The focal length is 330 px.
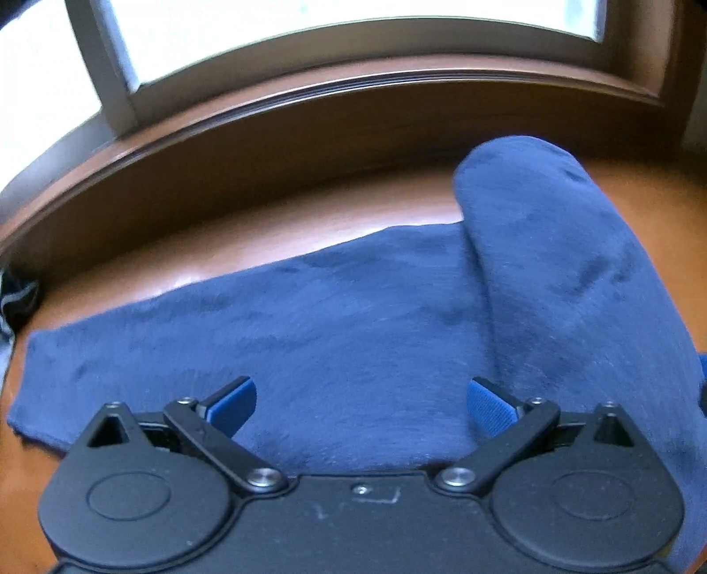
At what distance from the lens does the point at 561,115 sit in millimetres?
283

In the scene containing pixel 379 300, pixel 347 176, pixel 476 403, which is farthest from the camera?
pixel 347 176

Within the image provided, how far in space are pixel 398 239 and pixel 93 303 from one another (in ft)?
1.017

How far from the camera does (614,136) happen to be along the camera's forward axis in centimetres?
30.5

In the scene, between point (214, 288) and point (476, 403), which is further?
point (214, 288)

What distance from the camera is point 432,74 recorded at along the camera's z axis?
0.830 ft

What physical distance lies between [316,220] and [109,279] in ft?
0.768

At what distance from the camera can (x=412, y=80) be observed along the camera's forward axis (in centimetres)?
25.0

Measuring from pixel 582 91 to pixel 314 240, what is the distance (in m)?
0.344

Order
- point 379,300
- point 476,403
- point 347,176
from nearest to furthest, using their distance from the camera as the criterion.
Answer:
point 476,403 < point 379,300 < point 347,176

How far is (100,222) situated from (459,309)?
375 millimetres

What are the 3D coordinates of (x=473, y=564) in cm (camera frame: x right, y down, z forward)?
(1.6, 3.9, 3.3)

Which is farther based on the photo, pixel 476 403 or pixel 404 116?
pixel 404 116

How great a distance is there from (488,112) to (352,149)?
0.479 feet

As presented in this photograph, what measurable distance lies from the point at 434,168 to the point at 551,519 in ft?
1.022

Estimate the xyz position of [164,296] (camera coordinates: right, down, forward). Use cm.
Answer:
(-16.4, 0.1, 23.8)

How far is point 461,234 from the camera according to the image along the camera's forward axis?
0.223m

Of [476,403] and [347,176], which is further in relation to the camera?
[347,176]

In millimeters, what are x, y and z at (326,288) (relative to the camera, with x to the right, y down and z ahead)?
(-23, -5, 220)

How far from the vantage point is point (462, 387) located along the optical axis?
16.7cm

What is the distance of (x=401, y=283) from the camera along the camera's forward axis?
212 mm

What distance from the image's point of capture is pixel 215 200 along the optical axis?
30.4 centimetres

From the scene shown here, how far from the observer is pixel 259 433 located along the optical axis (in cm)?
16.8
